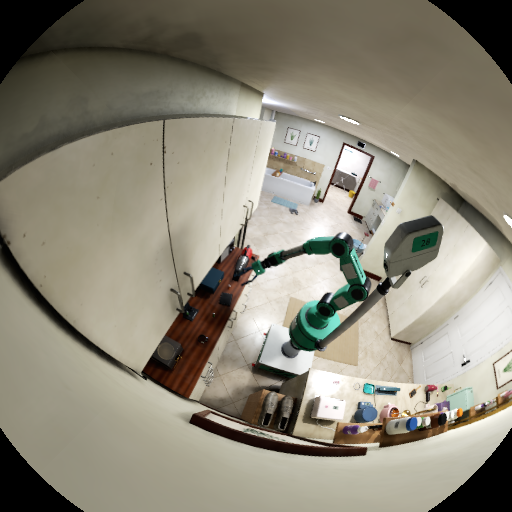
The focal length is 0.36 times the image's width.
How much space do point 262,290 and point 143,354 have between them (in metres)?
2.194

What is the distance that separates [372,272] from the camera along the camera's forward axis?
3210 mm

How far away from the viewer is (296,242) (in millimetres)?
3652

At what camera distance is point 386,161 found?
3957mm

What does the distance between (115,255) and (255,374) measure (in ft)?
6.455

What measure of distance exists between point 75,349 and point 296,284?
284.3cm

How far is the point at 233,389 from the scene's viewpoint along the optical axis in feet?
5.221

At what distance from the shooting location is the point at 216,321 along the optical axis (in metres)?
1.282

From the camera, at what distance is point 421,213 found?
2.167 metres

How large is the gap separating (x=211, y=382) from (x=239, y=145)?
205.9cm

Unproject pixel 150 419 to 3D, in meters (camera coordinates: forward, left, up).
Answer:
(0.133, 0.125, -0.194)

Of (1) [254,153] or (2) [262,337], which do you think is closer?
(1) [254,153]

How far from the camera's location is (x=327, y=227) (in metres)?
4.389

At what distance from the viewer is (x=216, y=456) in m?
0.107

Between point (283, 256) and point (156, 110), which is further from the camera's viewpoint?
point (283, 256)

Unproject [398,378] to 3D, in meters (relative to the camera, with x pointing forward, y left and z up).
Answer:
(1.763, -2.136, -1.837)

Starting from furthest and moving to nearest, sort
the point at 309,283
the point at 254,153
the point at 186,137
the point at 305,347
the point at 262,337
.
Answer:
the point at 309,283 → the point at 262,337 → the point at 305,347 → the point at 254,153 → the point at 186,137

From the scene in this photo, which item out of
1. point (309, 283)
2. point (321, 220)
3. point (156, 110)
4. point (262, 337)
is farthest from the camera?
point (321, 220)

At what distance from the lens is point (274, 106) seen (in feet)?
8.824

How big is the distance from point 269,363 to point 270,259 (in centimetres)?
107.4

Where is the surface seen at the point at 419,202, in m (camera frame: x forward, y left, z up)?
(2.087, -2.639, 0.863)

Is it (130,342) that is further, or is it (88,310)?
(130,342)

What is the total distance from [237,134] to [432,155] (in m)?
1.540
